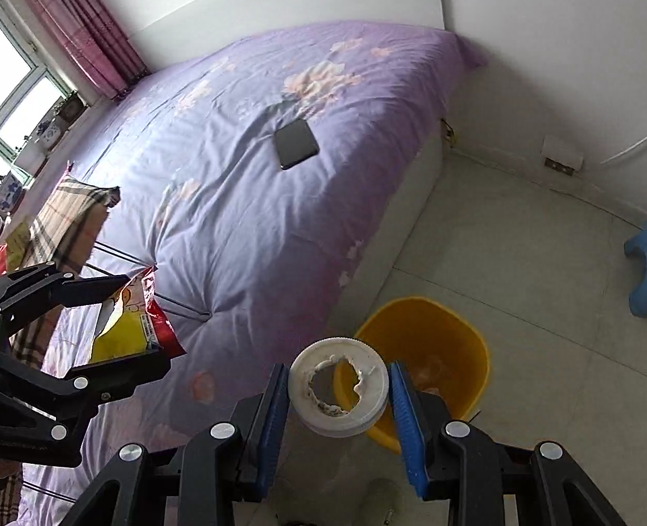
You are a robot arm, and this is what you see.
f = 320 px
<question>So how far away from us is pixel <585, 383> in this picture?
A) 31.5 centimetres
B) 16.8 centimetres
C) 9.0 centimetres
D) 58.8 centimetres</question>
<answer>D)</answer>
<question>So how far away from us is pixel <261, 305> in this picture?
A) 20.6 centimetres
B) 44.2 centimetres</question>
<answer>B)</answer>
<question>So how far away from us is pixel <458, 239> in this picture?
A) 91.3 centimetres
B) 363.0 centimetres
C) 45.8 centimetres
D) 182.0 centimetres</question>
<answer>A)</answer>
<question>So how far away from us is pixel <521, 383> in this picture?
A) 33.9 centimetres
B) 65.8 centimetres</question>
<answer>B)</answer>
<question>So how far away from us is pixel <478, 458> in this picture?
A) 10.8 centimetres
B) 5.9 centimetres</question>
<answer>B)</answer>
